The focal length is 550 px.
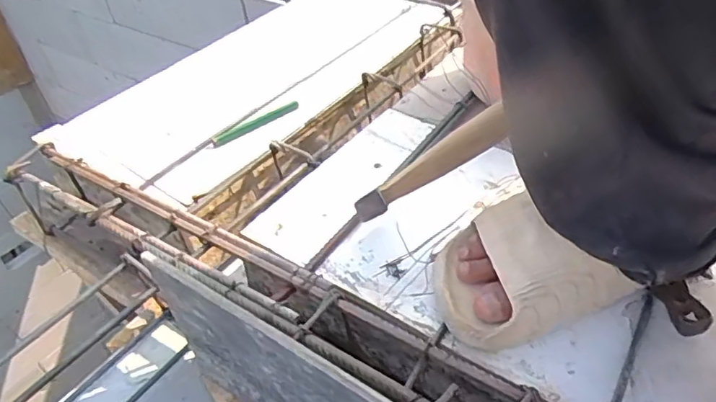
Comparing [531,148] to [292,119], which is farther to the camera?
[292,119]

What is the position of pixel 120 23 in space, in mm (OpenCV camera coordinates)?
(-800, -598, 1864)

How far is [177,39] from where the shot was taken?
1683 mm

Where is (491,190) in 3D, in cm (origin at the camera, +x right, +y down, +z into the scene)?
(14.7, -1.2, 61.2)

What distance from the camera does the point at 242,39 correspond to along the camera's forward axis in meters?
0.99

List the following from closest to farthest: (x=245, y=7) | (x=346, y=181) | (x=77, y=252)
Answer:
(x=346, y=181)
(x=77, y=252)
(x=245, y=7)

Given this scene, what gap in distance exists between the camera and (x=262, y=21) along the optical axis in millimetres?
1020

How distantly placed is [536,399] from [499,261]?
0.11 meters

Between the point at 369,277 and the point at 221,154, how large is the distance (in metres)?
0.31

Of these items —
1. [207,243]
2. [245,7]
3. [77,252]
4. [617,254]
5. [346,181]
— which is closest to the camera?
[617,254]

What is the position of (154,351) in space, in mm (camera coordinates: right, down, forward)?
(-227, 168, 617)

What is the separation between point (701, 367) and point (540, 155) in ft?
0.80

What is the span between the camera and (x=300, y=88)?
802 millimetres

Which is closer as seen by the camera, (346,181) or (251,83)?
(346,181)

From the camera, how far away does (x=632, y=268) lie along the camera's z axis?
0.43 m

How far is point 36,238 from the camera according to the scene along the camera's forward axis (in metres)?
0.77

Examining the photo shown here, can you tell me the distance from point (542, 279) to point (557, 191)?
0.09 m

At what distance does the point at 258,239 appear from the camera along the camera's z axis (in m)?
0.60

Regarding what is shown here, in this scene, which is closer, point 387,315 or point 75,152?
point 387,315

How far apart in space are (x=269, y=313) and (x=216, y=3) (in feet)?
3.77

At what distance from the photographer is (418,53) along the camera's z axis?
925 mm

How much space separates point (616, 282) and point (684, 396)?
99mm

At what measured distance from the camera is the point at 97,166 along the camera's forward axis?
0.85m
